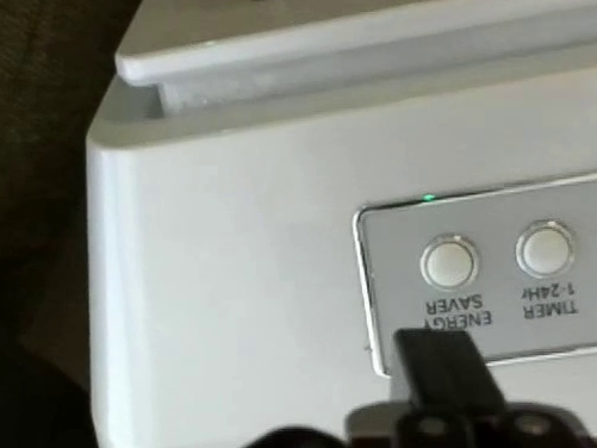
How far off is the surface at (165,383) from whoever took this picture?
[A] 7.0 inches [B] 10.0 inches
B

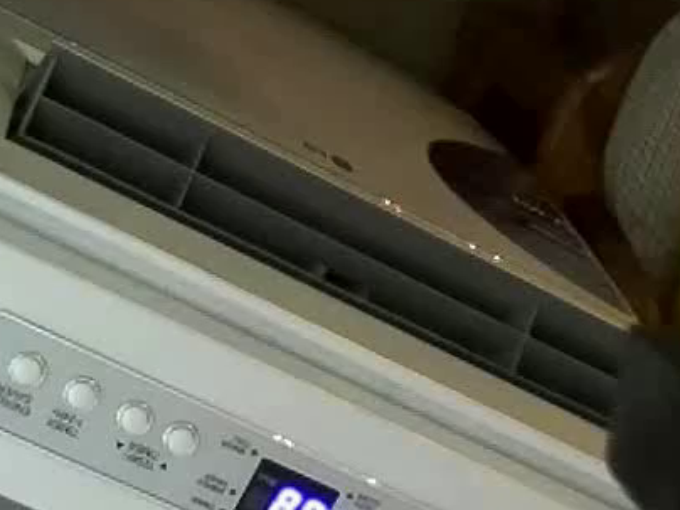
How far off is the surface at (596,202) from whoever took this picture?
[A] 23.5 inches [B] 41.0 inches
B

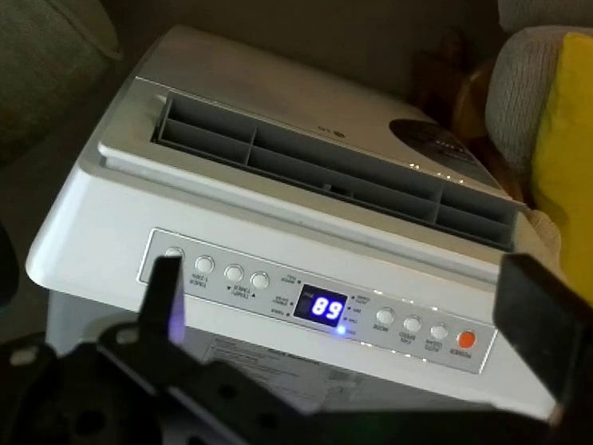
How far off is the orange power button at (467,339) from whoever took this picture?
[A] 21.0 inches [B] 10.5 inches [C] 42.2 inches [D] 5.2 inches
A

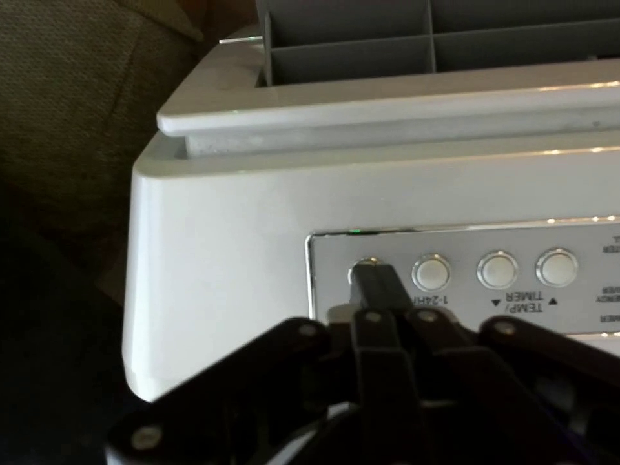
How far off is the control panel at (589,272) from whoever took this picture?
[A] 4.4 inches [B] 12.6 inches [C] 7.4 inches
C

